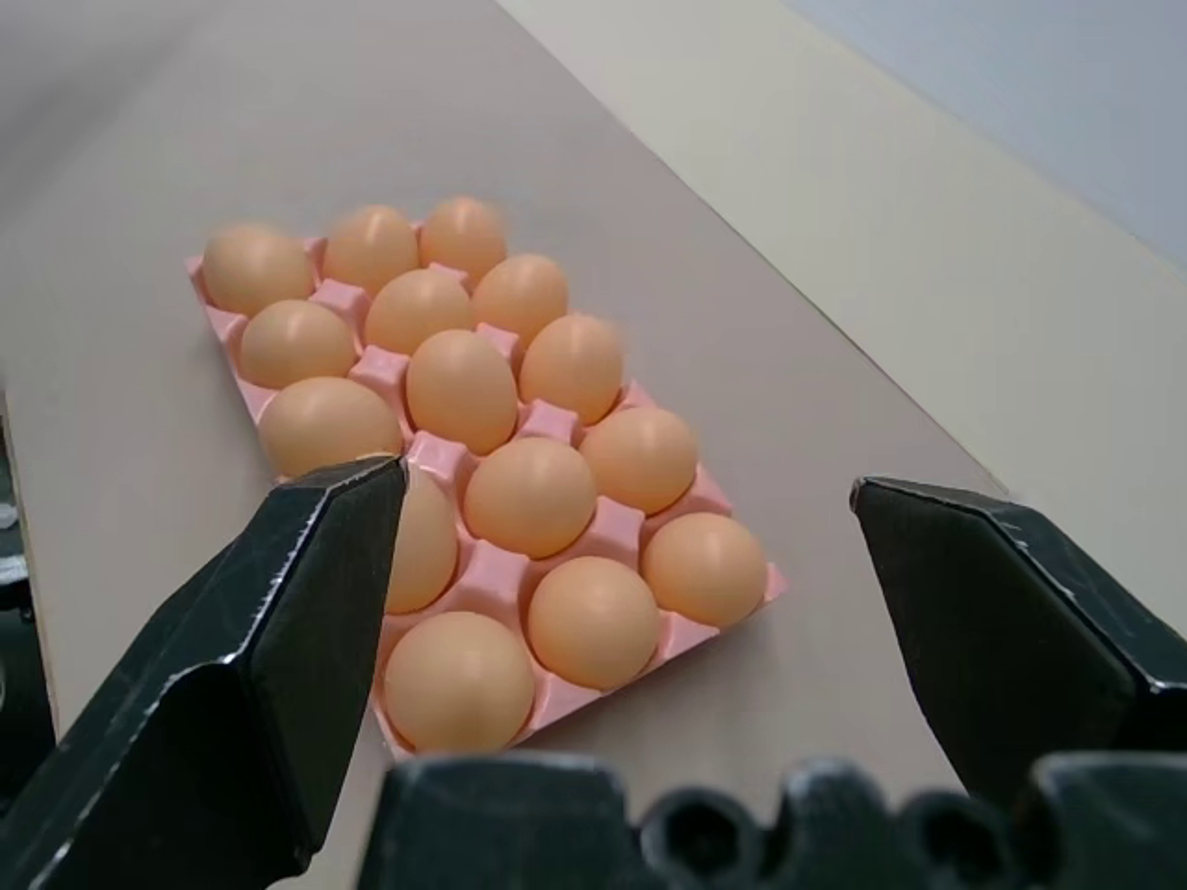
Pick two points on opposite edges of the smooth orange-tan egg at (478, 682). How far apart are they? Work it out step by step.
Real size ≈ 4.1 cm
Edges: (384, 682), (533, 682)
Size in pixels = 533 - 384 = 149 px
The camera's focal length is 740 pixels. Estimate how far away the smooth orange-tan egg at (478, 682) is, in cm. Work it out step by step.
Depth = focal length * real size / size in pixels = 740 * 4.1 / 149 = 20.4 cm
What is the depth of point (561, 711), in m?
0.202
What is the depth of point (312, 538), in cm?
6.9
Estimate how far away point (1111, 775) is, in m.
0.052
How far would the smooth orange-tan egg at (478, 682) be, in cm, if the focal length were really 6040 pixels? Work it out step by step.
Depth = focal length * real size / size in pixels = 6040 * 4.1 / 149 = 166.2 cm
